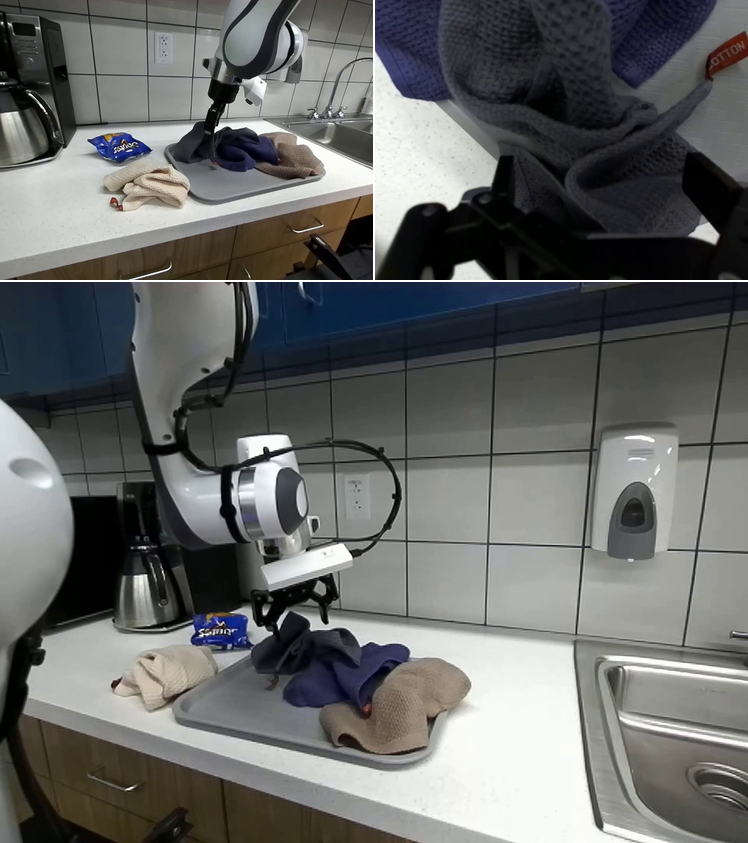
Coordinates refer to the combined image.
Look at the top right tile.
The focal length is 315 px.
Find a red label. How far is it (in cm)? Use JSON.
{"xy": [731, 53], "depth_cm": 18.3}
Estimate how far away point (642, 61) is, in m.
0.203
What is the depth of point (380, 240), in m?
0.368
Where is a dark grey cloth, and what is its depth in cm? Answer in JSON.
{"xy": [580, 74], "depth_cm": 13.2}
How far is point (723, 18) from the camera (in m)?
0.186
